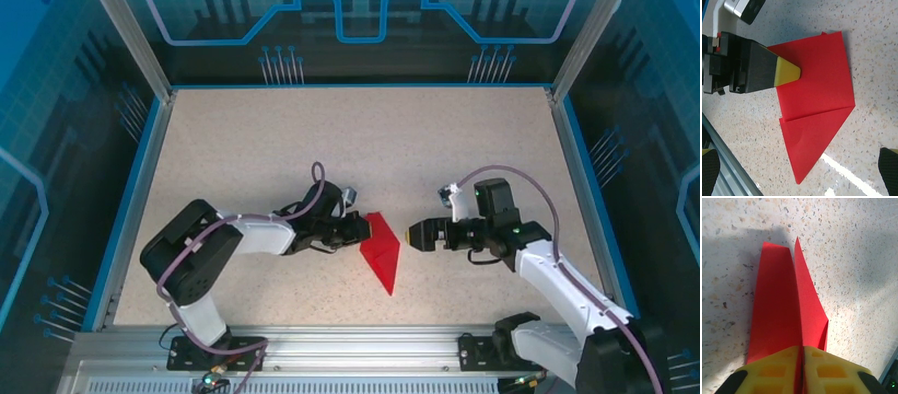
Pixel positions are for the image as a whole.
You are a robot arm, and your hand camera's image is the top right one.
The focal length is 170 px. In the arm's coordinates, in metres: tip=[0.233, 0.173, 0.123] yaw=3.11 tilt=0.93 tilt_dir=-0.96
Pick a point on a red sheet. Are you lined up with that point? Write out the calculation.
Red sheet: at (817, 98)
Spot straight below the gripper: (866, 146)
Error right in the image ≈ -0.052 m
Error up in the image ≈ 0.058 m
Image right, in the arm's axes = (cos(yaw), sin(yaw)) = (cos(3.11), sin(3.11)) = (-1.000, 0.032)
Image up, in the arm's axes = (-sin(yaw), cos(yaw)) = (-0.032, -1.000)
Move = error right · image right + error up · image up = -0.052 · (-1.000, 0.032) + 0.058 · (-0.032, -1.000) = (0.050, -0.060) m
Target = tip + move = (0.233, 0.173) + (0.050, -0.060) = (0.283, 0.113) m
Distance to move = √(0.050² + (-0.060)²) = 0.078 m
Lined up (within 0.02 m)? 0.078 ≥ 0.02, so no
